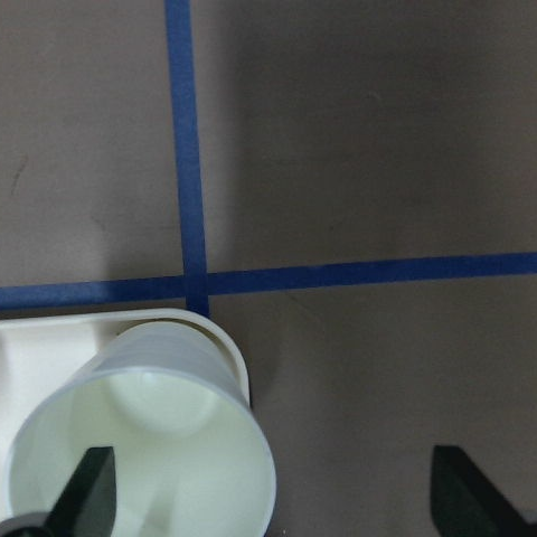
how far till the fingertips are even with the cup seen at (159, 396)
Use cm. Tell me briefly.
7.1cm more.
L/R offset to the cup seen at (159, 396) from the tips? Use cm. Tell me briefly.
My estimate is 4.8cm to the left.
